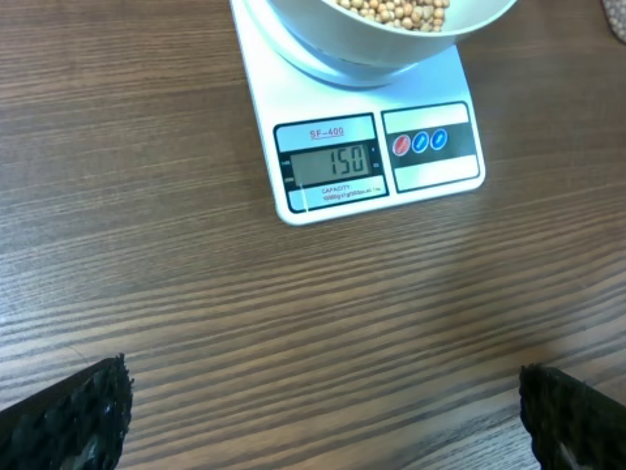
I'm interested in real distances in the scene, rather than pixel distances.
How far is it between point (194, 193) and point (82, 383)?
0.192 m

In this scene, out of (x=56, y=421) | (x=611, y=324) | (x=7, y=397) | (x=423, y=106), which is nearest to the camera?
(x=56, y=421)

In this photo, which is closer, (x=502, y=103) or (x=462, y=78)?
(x=462, y=78)

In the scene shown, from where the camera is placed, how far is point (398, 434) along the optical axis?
0.871ft

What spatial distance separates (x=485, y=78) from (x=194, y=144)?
8.91 inches

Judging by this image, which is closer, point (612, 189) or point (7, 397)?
point (7, 397)

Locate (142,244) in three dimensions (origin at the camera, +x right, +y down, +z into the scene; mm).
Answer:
(-99, 6, 252)

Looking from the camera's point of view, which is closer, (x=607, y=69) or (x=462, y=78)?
(x=462, y=78)

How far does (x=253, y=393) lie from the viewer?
0.252 metres

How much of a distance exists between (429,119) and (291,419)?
21.3 cm

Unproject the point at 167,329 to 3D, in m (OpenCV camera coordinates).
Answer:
(-0.083, 0.054, 0.248)

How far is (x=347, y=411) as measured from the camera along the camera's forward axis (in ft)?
0.857

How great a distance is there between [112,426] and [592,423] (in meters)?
0.094

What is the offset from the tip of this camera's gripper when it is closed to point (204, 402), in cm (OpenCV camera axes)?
(-6.7, 6.2, 15.0)

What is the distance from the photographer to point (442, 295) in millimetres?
287

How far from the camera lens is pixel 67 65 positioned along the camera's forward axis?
10.25 inches

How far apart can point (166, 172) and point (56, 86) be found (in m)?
0.080

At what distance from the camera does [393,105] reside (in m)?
0.278

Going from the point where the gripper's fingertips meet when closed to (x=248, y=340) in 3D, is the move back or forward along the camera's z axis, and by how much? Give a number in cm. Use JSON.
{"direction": "forward", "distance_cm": 16.1}

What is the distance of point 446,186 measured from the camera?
0.938 ft

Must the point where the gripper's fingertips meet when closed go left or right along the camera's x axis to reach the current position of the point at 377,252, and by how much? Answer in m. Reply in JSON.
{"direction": "right", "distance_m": 0.039}

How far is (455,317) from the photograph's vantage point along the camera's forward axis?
0.940ft

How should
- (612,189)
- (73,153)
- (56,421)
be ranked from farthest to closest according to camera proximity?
(612,189) > (73,153) > (56,421)

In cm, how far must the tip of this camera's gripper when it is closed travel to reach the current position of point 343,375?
17.8

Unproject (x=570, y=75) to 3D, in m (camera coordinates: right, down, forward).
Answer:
(0.219, -0.136, 0.345)

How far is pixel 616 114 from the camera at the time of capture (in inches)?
13.74

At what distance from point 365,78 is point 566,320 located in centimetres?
22.9
